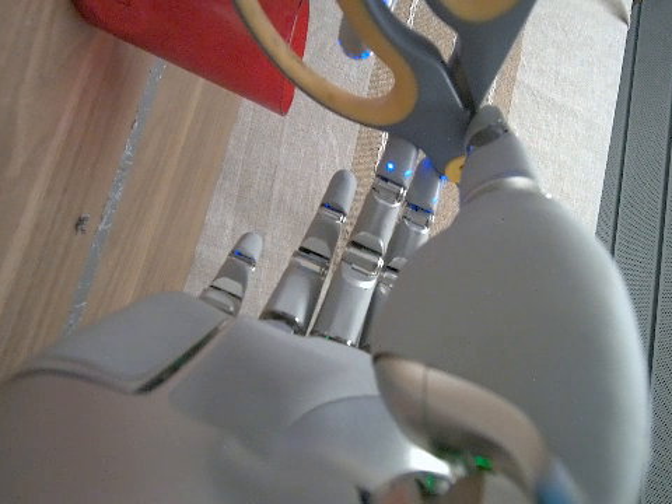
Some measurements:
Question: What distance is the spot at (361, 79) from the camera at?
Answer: approx. 0.637 m

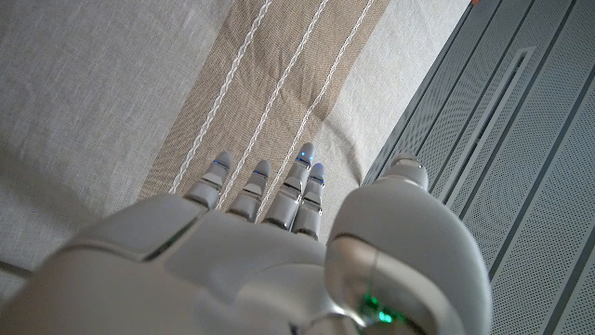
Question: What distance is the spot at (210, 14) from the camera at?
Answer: approx. 0.417 m

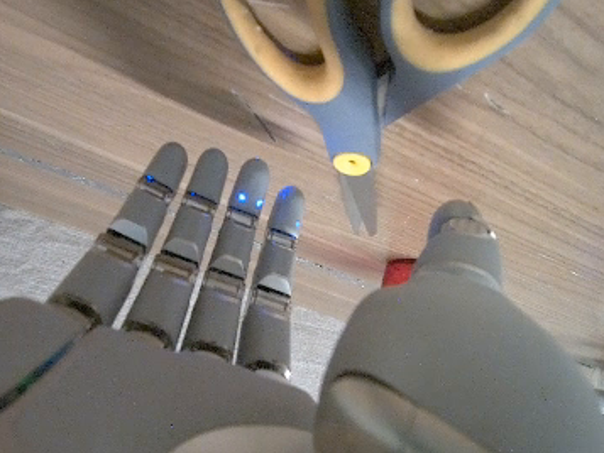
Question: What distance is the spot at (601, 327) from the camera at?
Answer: approx. 0.361 m

